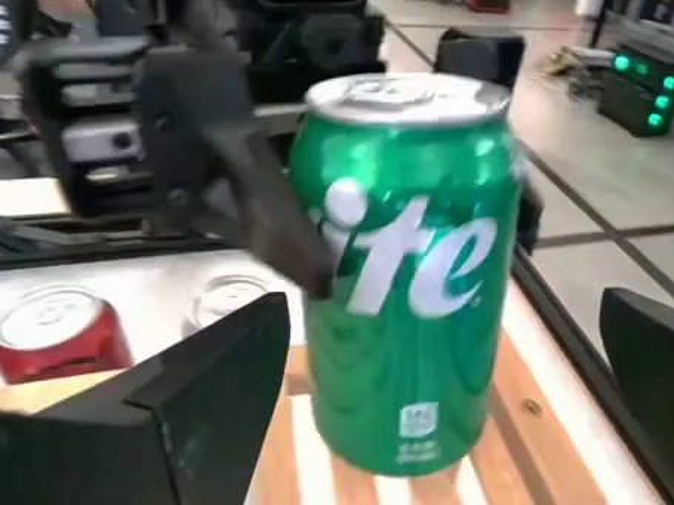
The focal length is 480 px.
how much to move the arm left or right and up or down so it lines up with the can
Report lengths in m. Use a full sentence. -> Centering the claw on the can means moving it 0.009 m left and 0.008 m up.
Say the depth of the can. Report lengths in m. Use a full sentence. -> Relative to the camera, the can sits at a depth of 0.117 m.
